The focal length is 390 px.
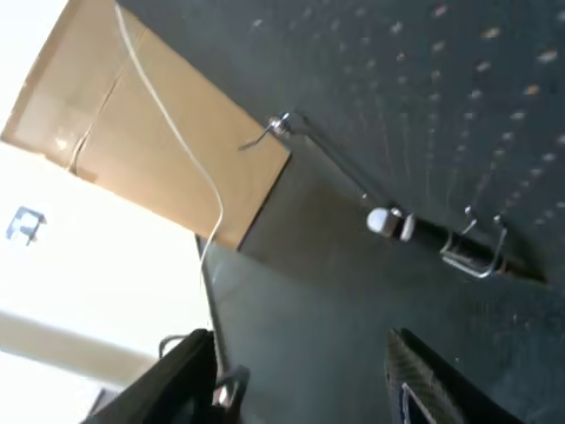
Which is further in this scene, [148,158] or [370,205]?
[148,158]

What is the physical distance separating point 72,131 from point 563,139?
2.856 ft

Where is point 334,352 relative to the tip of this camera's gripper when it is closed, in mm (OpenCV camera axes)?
(69, 165, 433)

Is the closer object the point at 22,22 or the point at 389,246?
the point at 389,246

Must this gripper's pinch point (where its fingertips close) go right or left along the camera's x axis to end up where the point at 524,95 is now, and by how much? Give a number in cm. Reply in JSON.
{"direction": "right", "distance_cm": 8.6}

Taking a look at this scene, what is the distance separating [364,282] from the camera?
21.77 inches

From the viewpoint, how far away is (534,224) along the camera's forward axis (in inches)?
9.09

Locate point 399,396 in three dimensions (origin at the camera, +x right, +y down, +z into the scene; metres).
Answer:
(0.028, 0.045, 0.091)

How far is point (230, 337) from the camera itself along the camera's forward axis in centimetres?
87.5

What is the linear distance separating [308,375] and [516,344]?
1.027ft

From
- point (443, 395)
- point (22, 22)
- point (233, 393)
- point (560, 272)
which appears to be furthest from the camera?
point (22, 22)

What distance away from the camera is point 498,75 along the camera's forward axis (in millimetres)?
140

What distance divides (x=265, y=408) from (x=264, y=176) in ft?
1.94

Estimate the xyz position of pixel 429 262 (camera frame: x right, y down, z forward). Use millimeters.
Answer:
(178, 61, 458)

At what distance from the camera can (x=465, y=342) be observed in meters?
0.36

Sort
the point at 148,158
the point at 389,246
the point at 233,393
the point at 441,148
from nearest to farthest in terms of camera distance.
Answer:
the point at 441,148, the point at 233,393, the point at 389,246, the point at 148,158

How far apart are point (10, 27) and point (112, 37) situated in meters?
0.61

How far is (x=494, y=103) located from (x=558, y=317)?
0.783 ft

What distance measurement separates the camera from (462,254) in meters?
0.25

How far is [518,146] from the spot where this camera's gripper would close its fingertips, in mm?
139

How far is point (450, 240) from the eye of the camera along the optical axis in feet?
0.78

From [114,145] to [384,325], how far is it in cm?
68.7

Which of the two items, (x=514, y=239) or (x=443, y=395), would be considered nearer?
(x=443, y=395)

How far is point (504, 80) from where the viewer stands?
0.14 metres

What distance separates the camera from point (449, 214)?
0.34 meters

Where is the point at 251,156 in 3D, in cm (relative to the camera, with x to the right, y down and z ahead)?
(-7.9, -14.4, 100.4)

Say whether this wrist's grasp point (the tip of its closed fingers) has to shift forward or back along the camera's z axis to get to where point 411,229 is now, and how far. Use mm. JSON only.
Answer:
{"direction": "forward", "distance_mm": 134}
